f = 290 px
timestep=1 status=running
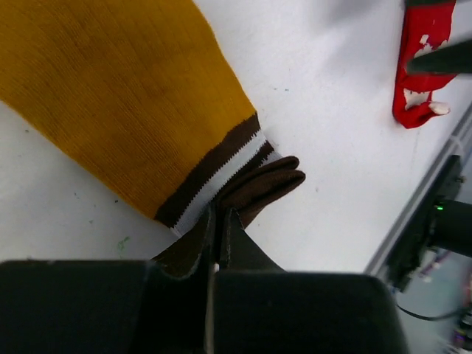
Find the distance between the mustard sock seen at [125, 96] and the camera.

about 115 mm

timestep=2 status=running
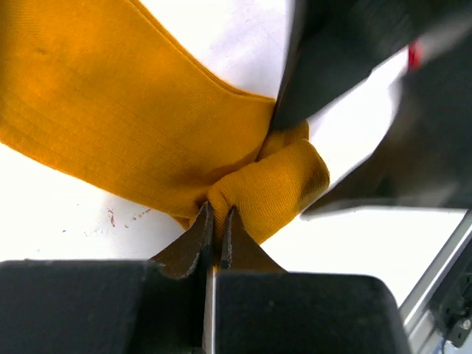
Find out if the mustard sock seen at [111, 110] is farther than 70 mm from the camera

yes

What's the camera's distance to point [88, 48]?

about 129 mm

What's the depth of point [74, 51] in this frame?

about 127 mm

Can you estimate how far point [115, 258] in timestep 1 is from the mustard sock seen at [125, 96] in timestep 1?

about 72 mm

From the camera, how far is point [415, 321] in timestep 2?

about 262 mm

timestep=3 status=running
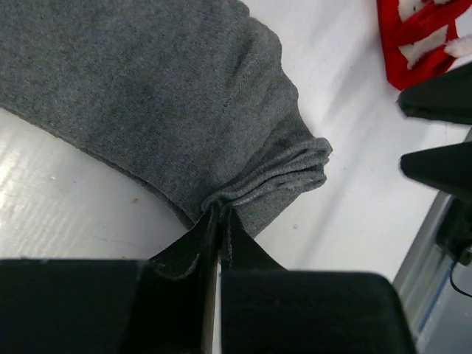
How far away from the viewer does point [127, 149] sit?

about 125 mm

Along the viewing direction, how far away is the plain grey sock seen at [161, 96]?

about 126 mm

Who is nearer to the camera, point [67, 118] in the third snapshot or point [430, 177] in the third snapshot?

point [67, 118] in the third snapshot

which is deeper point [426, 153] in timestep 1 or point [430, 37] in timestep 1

point [426, 153] in timestep 1

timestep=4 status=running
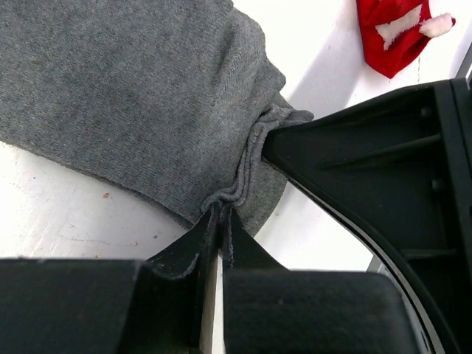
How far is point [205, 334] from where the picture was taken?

about 75 mm

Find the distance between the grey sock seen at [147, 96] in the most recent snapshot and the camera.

about 122 mm

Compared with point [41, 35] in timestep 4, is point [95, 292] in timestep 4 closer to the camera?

yes

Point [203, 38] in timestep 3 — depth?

about 128 mm

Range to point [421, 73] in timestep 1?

about 133 mm

